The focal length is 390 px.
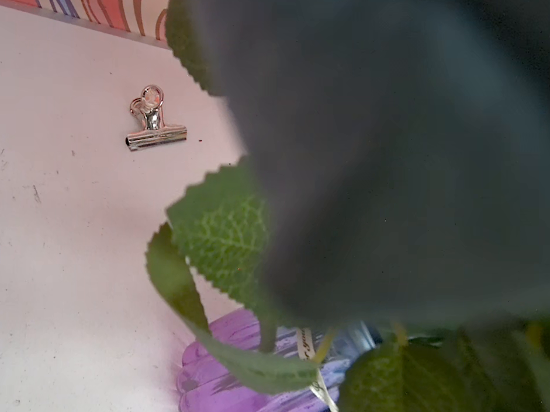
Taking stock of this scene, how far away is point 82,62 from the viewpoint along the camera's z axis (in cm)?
40.7

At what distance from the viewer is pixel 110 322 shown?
288 millimetres

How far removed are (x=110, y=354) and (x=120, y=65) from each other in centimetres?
29.9

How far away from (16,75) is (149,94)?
0.13 m

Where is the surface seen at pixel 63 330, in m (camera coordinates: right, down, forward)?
(-0.160, 0.088, 0.269)

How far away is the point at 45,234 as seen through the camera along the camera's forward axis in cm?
29.9

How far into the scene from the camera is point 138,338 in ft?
0.96

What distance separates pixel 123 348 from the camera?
284 millimetres

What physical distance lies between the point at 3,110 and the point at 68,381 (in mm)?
239

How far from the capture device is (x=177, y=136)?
0.41 m

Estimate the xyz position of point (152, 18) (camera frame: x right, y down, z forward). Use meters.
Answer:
(-0.150, -0.209, 0.482)

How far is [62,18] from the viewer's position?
0.44 m

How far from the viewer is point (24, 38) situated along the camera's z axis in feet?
1.27

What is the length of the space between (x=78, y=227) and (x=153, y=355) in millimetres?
121

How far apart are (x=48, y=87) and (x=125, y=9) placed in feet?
0.48

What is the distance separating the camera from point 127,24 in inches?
18.82

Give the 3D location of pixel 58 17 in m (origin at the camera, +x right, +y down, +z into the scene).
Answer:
(-0.244, -0.196, 0.433)

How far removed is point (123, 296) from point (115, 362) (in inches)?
2.01
